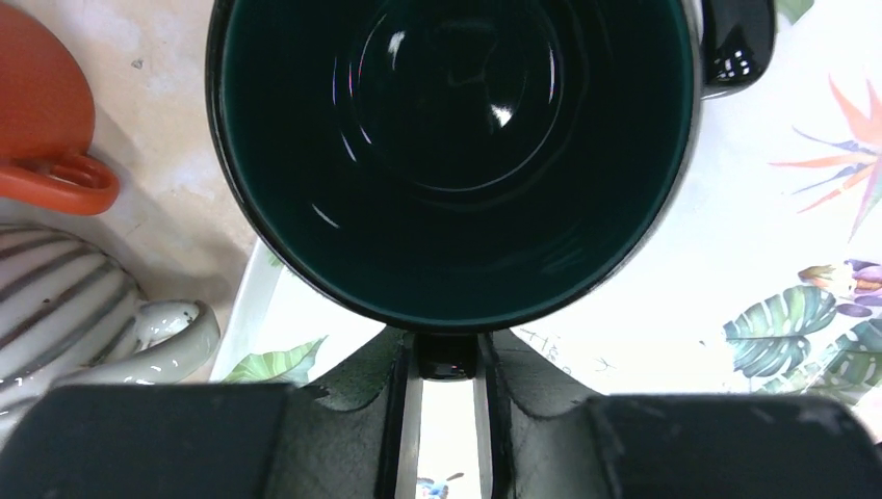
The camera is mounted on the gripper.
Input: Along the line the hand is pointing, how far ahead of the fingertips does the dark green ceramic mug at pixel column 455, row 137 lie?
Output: 5.4 centimeters
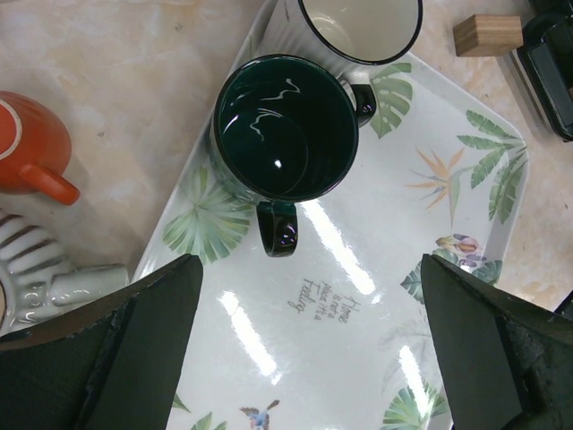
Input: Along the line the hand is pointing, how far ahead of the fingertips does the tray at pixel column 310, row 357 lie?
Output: 3.5 centimeters
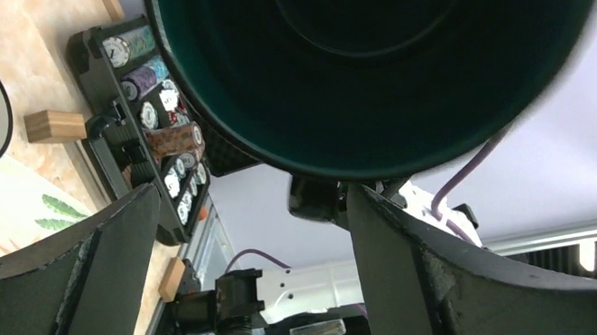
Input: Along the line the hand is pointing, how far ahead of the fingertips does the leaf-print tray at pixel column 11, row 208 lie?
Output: 10.6 centimeters
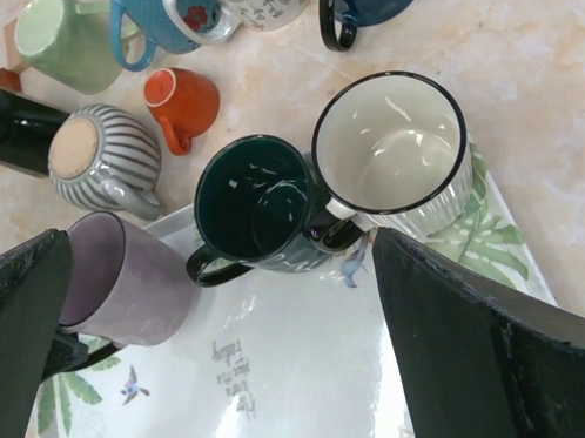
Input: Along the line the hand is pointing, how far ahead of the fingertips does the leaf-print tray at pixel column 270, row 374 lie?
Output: 5.1 centimeters
